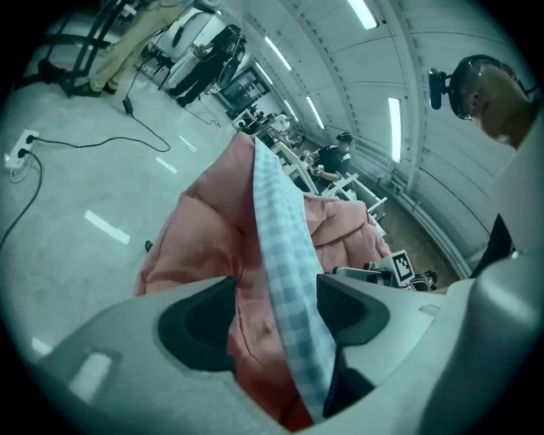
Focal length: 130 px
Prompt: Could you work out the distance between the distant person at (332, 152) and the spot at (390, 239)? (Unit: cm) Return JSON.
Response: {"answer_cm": 224.3}

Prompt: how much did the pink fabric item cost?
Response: i can't tell its price from the photo.

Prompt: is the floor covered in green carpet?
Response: no, it's a smooth, shiny hard floor.

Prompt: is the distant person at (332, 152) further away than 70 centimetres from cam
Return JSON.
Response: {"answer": true}

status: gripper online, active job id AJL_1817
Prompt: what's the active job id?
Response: the active job id is AJL_1817.

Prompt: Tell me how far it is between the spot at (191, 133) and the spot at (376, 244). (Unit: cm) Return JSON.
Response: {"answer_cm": 196.9}

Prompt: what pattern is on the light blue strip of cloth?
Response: it has a blue and white checked gingham pattern.

